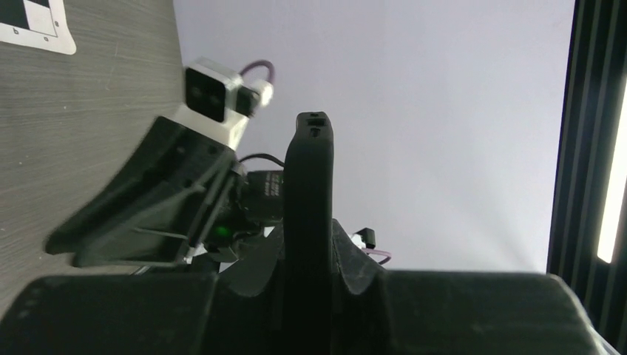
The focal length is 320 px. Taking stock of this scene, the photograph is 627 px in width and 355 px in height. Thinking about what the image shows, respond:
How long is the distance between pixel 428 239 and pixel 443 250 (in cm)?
5.4

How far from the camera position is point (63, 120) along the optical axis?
44.1 centimetres

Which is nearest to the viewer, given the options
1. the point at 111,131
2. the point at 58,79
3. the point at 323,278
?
the point at 323,278

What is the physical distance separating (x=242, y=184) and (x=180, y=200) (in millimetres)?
101

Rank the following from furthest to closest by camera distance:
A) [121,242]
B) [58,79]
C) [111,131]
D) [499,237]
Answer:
[499,237]
[111,131]
[58,79]
[121,242]

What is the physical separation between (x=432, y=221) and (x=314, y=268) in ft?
2.85

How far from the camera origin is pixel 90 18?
0.50 meters

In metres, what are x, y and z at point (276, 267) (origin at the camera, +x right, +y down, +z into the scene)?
(-0.010, 0.023, 0.084)

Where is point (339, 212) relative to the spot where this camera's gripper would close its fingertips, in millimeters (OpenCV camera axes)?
(76, 77, 741)

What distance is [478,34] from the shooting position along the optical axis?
74.8 cm

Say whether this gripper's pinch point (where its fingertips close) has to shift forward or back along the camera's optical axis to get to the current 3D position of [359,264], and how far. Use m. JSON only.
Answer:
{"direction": "back", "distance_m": 0.065}

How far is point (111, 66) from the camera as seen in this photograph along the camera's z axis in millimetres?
542

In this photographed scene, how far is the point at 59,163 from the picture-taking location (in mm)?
432

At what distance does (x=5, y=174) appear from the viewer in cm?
36.4

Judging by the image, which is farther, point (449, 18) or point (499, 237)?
point (499, 237)

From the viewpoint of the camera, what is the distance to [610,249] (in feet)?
6.81

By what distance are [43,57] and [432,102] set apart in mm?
756

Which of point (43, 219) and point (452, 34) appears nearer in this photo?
point (43, 219)

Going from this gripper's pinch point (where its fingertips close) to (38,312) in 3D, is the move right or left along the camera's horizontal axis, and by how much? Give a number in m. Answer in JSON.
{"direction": "left", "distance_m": 0.024}

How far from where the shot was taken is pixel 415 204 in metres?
0.87

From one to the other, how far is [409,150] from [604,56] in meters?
2.33

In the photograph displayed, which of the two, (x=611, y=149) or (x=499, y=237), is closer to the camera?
(x=499, y=237)

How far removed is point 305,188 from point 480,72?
0.84 meters

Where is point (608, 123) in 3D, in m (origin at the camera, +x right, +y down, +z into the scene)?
(2.000, -0.369, 2.139)

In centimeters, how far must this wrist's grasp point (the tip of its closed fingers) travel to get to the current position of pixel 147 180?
13.8

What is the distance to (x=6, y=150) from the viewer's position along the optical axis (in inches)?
14.42

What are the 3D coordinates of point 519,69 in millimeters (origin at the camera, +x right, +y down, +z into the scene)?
(497, -264, 763)
